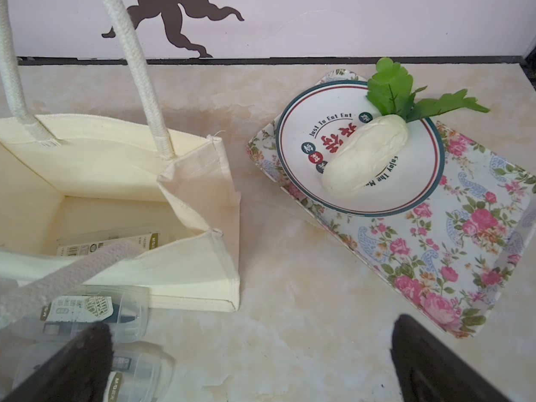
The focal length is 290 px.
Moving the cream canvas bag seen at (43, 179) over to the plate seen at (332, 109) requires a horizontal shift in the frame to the right.
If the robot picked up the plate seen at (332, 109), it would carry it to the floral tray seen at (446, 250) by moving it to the right in the frame.
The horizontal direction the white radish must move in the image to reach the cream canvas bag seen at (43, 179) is left.
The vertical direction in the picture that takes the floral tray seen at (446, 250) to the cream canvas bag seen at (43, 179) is up.
